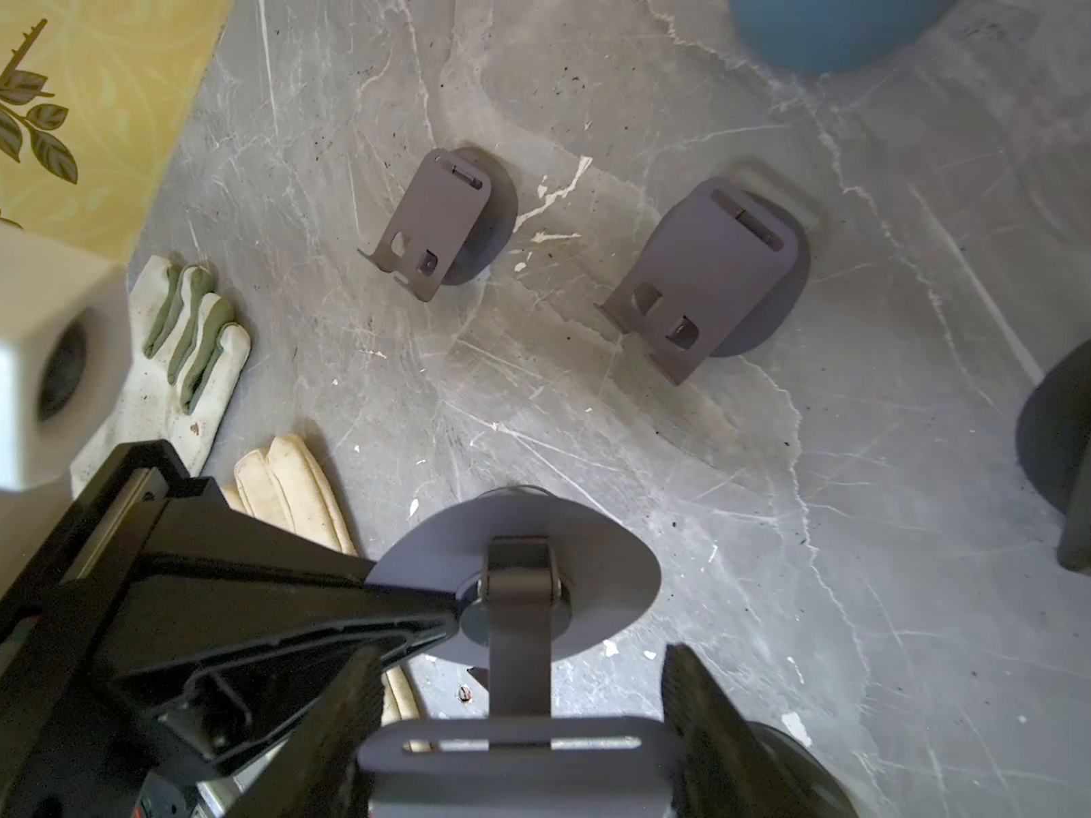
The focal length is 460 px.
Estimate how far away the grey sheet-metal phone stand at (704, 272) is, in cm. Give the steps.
Actual span ≈ 7.7 cm
Endpoints: (658, 226), (768, 335)
Span in pixels = sqrt((768 - 658)^2 + (335 - 226)^2) = 155 px
Distance = focal length * actual span / span in pixels = 460 * 7.7 / 155 = 22.9 cm
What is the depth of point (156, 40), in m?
0.407
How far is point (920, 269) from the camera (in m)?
0.216
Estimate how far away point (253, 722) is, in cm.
12.0
